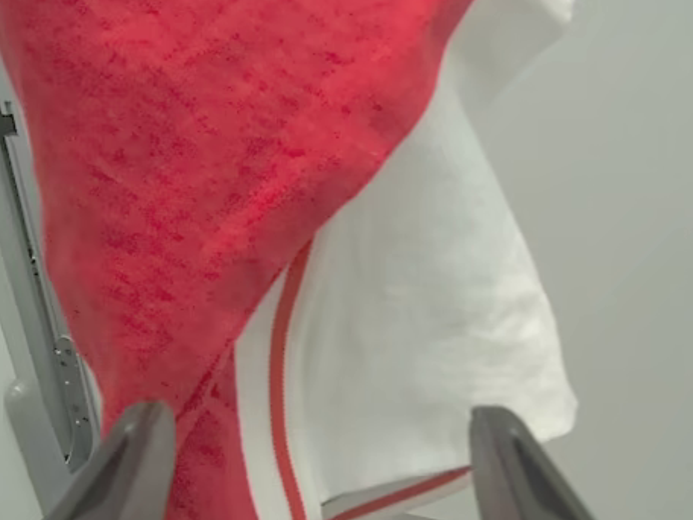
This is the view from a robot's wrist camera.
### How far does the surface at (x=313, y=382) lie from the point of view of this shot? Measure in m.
0.148 m.

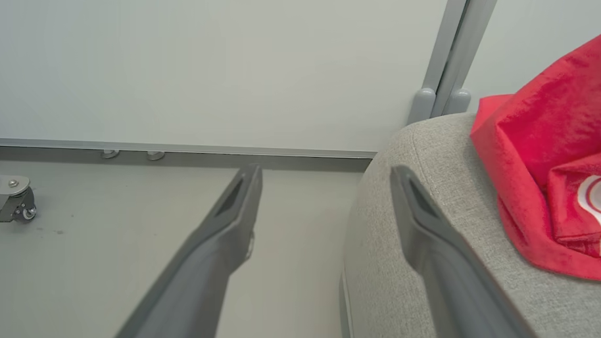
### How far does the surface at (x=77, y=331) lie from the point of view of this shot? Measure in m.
0.484 m.

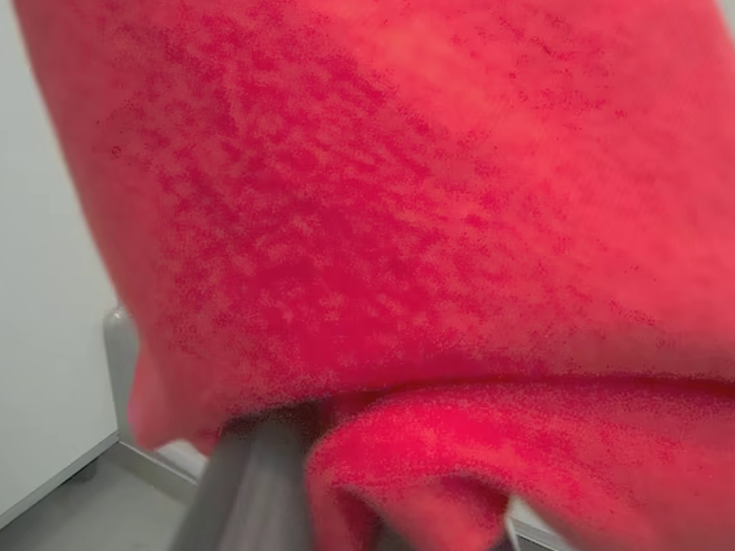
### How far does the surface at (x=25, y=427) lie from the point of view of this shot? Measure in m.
0.672 m.

